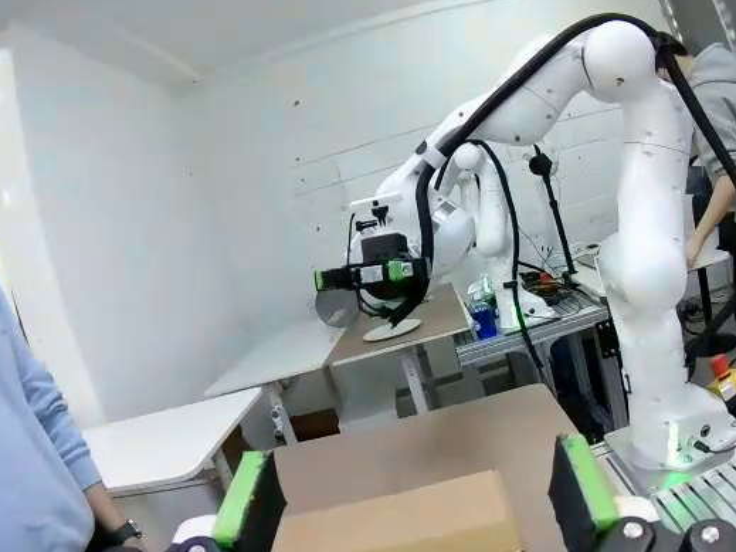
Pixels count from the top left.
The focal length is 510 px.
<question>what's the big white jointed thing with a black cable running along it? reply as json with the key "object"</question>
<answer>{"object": "robot arm"}</answer>
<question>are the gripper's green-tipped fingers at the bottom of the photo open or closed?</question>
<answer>wide open</answer>
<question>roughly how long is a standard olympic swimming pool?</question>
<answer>an olympic swimming pool is 50 metres long.</answer>
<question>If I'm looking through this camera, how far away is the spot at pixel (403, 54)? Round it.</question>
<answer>3.0 m</answer>
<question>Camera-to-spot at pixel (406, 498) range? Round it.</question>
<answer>0.5 m</answer>
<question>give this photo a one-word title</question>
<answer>robotics</answer>
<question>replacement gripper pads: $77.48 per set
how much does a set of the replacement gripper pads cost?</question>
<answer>a set of the replacement gripper pads costs $77.48.</answer>
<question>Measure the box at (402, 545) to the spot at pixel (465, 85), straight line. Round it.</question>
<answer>3.0 m</answer>
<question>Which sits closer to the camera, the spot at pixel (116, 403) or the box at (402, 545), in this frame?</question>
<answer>the box at (402, 545)</answer>
